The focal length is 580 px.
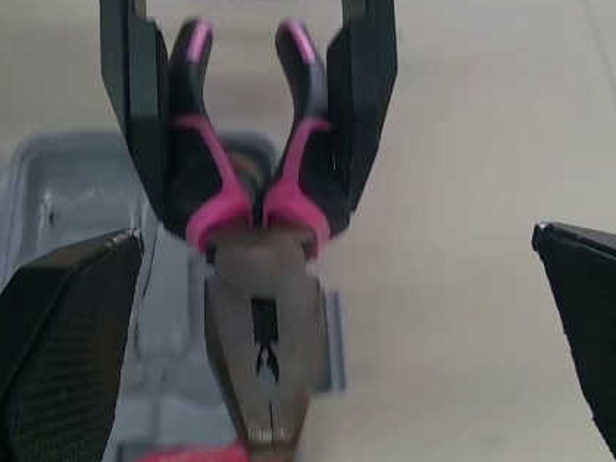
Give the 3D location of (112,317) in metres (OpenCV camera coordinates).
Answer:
(-0.029, 0.013, 0.086)

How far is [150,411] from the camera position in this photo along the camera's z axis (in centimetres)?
23.1

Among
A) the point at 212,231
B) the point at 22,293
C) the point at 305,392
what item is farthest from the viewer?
the point at 212,231

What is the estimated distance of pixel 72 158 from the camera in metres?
0.257

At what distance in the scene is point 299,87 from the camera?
17.8 centimetres

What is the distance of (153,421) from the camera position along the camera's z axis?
23.0 cm

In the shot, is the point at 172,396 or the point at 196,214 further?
the point at 172,396

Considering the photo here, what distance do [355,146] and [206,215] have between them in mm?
43

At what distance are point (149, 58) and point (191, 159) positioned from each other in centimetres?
2.8

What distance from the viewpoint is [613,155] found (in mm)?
318

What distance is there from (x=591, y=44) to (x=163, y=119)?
29.8cm

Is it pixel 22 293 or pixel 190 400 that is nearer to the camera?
pixel 22 293

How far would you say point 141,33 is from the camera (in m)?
0.142

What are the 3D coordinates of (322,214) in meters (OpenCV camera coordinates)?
(0.003, -0.004, 0.146)

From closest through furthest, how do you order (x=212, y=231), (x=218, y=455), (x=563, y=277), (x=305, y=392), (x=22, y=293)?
1. (x=22, y=293)
2. (x=563, y=277)
3. (x=305, y=392)
4. (x=212, y=231)
5. (x=218, y=455)

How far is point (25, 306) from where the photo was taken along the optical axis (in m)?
0.067

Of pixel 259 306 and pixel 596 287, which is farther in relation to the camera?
pixel 259 306

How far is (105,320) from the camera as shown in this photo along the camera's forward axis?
83 millimetres

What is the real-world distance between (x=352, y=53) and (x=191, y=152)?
1.96 inches

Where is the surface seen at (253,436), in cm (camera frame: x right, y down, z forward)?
(-1.1, 4.0, 11.7)

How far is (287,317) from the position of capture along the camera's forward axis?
128 mm

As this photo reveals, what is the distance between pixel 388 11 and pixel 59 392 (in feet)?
0.418

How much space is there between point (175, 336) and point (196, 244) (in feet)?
0.350
